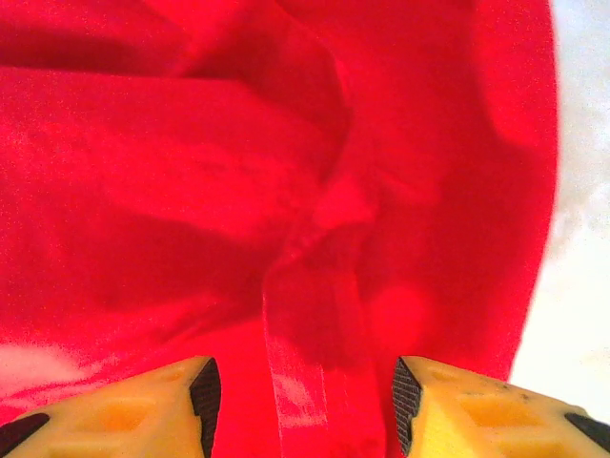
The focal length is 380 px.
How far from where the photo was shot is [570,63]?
0.401 feet

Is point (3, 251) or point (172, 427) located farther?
point (3, 251)

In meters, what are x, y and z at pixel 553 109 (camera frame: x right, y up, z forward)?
(0.082, 0.041, 0.123)

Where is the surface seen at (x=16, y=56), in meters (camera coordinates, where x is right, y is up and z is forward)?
(-0.079, 0.048, 0.102)

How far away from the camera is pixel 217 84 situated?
0.110 metres

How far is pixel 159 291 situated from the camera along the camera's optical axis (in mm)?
113

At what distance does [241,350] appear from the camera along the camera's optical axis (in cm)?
11.9

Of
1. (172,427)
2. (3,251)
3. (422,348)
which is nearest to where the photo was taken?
(172,427)

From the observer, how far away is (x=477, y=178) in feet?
0.404

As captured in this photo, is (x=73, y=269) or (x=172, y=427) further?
(x=73, y=269)

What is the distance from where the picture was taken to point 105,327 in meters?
0.111

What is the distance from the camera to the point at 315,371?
0.111 metres

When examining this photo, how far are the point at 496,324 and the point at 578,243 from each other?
0.043m

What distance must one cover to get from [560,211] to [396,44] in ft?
0.266

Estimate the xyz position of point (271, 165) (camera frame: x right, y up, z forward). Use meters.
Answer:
(-0.010, 0.020, 0.114)

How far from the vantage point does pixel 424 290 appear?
12.4 centimetres

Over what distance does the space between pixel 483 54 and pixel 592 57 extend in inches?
1.53

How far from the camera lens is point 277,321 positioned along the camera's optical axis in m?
0.112

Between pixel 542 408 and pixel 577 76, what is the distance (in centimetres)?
11.3

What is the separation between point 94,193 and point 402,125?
9.5 centimetres

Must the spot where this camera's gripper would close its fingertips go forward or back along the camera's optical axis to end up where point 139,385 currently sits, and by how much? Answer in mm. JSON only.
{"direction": "back", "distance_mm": 19}

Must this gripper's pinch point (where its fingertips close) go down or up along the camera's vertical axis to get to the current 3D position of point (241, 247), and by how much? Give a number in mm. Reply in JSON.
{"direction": "up", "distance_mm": 31}

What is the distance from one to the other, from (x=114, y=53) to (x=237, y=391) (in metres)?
0.108

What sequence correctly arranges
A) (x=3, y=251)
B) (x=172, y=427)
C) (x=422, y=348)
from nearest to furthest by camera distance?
1. (x=172, y=427)
2. (x=3, y=251)
3. (x=422, y=348)

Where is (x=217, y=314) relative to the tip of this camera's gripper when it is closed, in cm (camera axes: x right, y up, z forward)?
(-2.8, 1.0, 2.3)

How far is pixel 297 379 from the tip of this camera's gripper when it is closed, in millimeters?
19

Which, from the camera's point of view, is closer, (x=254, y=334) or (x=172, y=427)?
(x=172, y=427)
